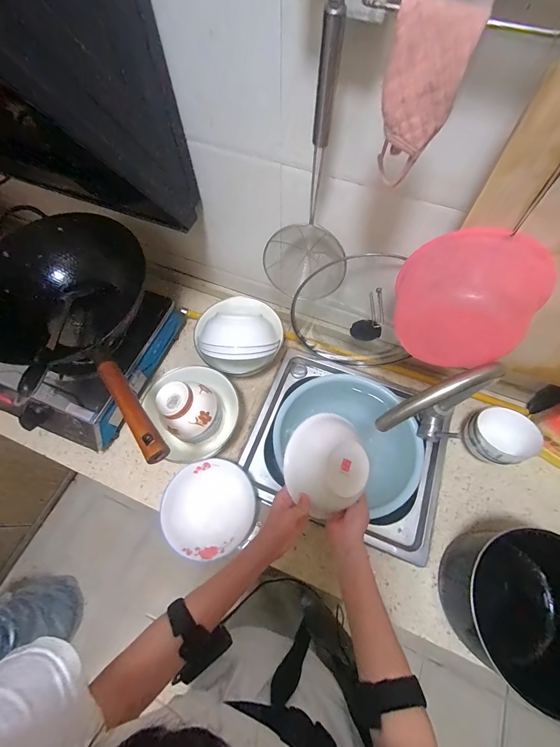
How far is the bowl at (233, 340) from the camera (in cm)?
73.8
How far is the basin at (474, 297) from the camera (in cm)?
40.8
